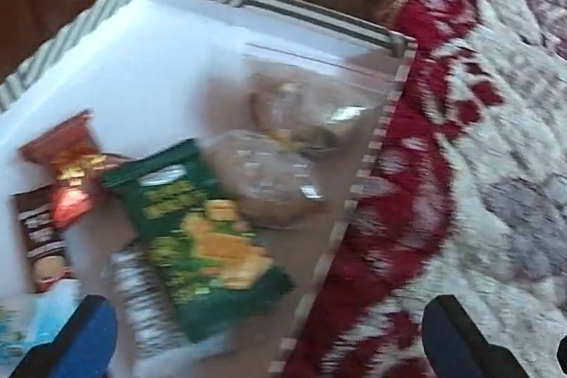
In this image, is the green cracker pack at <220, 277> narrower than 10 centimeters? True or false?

true

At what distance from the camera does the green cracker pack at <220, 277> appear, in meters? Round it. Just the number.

0.18

